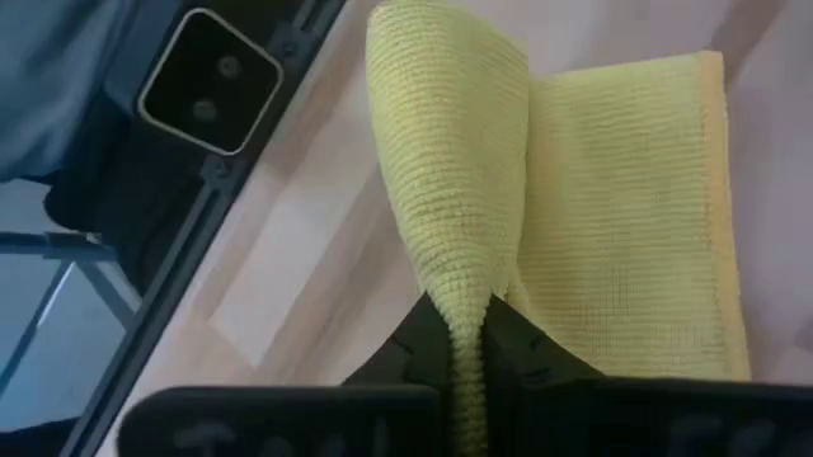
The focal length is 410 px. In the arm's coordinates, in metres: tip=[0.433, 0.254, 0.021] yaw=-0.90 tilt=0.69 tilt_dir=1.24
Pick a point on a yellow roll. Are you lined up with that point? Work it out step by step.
Yellow roll: at (464, 298)
Where the gripper would land, going straight down: (474, 304)
Error right in the image: about 0.011 m (measured parallel to the ground, though from here the point appears left of the landing spot)
Error up in the image: about 0.001 m
Image right, in the arm's axes = (cos(yaw), sin(yaw)) = (cos(-0.90), sin(-0.90)) = (0.622, -0.783)
Image up, in the arm's axes = (-sin(yaw), cos(yaw)) = (0.783, 0.622)
Move = error right * image right + error up * image up = 0.011 * (0.622, -0.783) + 0.001 * (0.783, 0.622) = (0.008, -0.008) m
Target = tip + move = (0.433, 0.254) + (0.008, -0.008) = (0.441, 0.246) m
Length of the move = sqrt(0.008^2 + (-0.008)^2) = 0.011 m
Lined up (within 0.02 m)? 0.011 < 0.02, so yes
